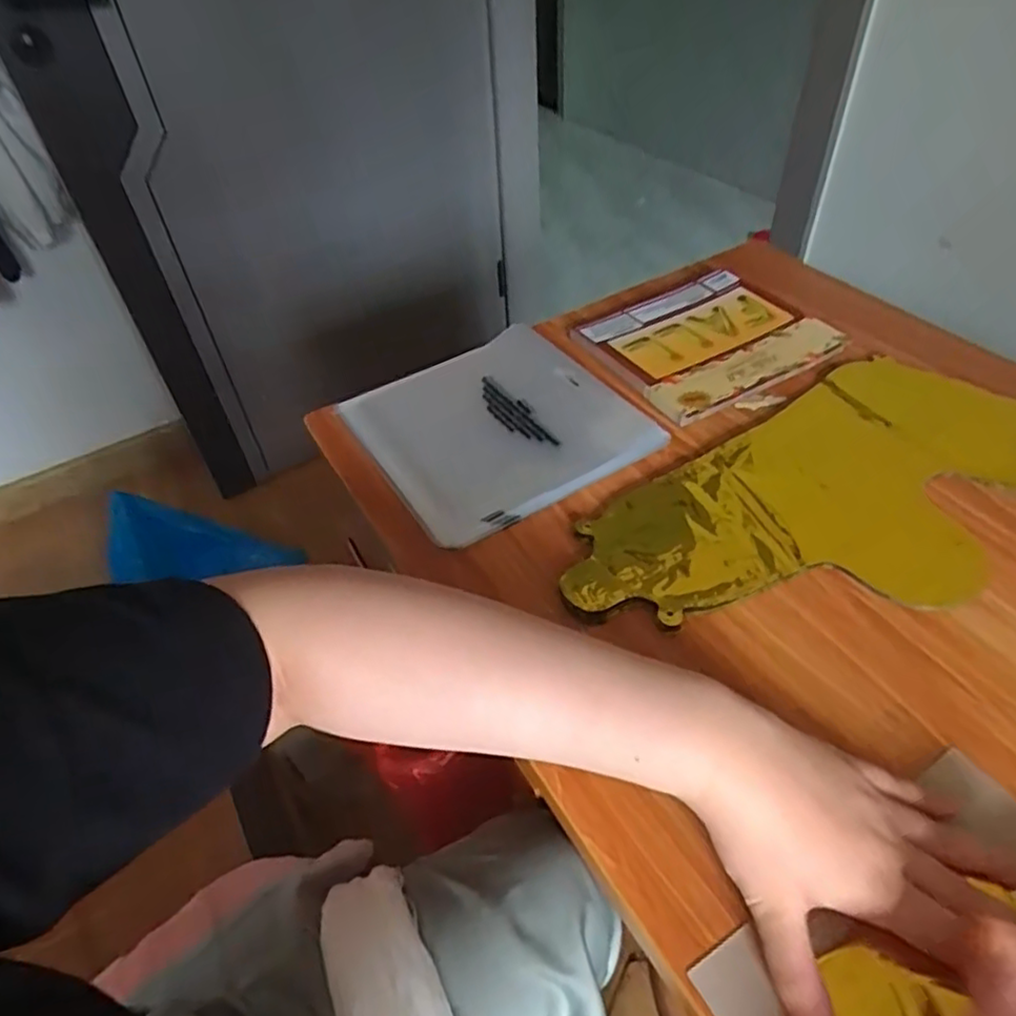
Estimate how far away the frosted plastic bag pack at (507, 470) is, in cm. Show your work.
Opposite edges: (338, 405), (669, 438)
Actual span ≈ 27.5 cm
Span in the image = √((669 − 338)² + (438 − 405)²) = 333 px
Focal length ≈ 680 px
Depth = focal length × actual span / span in the image = 680 × 27.5 / 333 = 56.2 cm
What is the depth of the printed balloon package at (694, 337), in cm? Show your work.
Opposite edges: (576, 331), (844, 344)
Actual span ≈ 25.1 cm
Span in the image = √((844 − 576)² + (344 − 331)²) = 268 px
Depth = focal length × actual span / span in the image = 680 × 25.1 / 268 = 63.7 cm
